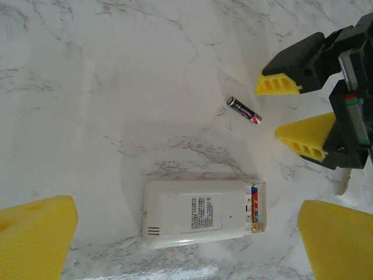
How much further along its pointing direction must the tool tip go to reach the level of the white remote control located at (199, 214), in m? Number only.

0.068

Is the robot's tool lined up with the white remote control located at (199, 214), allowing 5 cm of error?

Nope.

